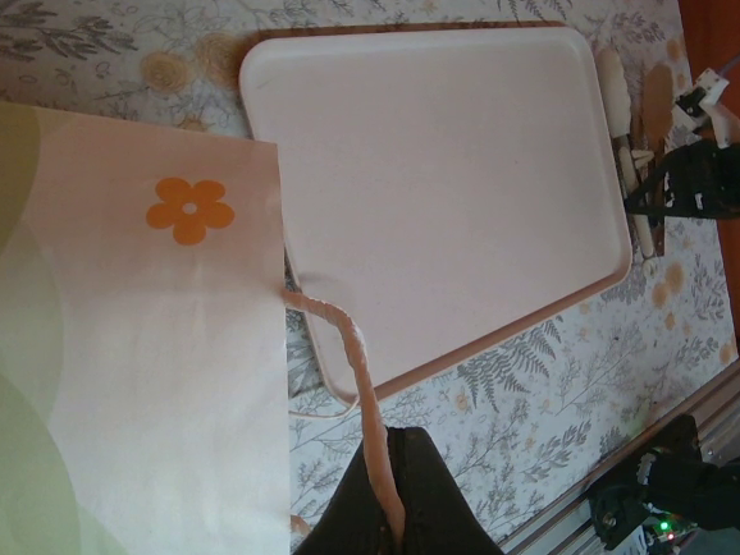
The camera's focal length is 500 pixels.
1. camera to pixel (142, 210) distance pls
A) 0.14 m
B) 0.26 m
A)
2. Report the depth value at pixel (200, 27).
A) 1.14 m
B) 0.61 m
C) 2.13 m
D) 0.33 m
D)
3. Where along the depth axis is pixel (531, 233), counting from the camera?
A) 0.47 m
B) 0.23 m
A)
4. Kindly provide the distance between pixel (498, 481) and pixel (531, 233).
A) 0.43 m
B) 0.23 m
B)
5. Now find how far pixel (200, 27) is from pixel (174, 299).
A) 0.03 m
B) 0.07 m
C) 0.13 m
D) 0.26 m
D)
6. Range to pixel (498, 481)?
A) 0.30 m
B) 0.45 m
C) 0.66 m
D) 0.97 m
B)
7. what depth is pixel (72, 55) at
A) 0.29 m
B) 0.50 m
A)
8. Would you say pixel (245, 383) lies more than 0.07 m from where the camera is?
A) Yes
B) No
A)
